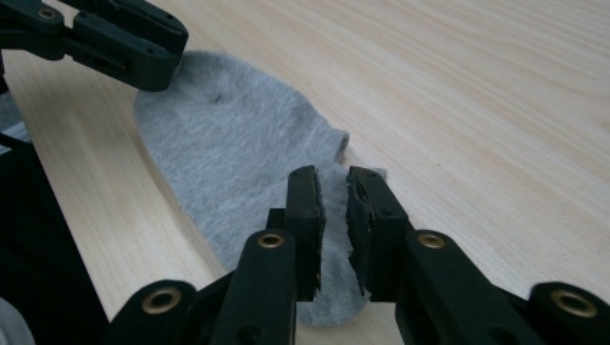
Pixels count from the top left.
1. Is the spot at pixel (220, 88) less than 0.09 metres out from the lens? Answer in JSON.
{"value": false}
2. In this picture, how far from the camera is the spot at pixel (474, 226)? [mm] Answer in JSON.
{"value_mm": 140}
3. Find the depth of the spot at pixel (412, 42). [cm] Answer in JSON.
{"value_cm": 20.4}
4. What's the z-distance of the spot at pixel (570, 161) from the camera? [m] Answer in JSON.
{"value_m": 0.151}
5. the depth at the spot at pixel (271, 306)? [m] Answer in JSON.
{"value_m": 0.050}
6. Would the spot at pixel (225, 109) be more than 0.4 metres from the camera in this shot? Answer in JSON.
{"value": false}
